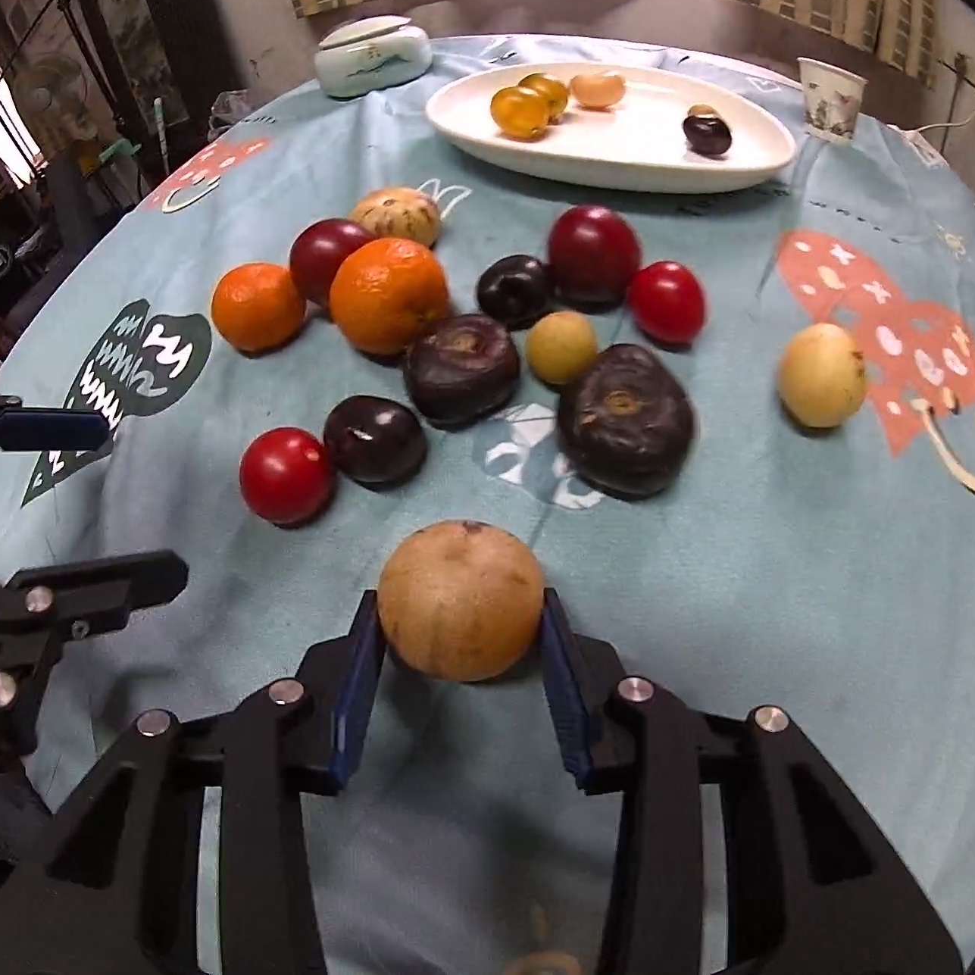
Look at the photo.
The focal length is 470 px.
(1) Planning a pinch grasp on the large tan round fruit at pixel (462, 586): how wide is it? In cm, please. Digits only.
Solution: 3.8
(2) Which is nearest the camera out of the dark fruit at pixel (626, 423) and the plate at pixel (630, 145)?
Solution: dark fruit
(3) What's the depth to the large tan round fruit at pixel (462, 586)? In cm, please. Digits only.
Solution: 9.8
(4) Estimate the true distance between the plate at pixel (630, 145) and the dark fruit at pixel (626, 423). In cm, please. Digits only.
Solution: 23.6
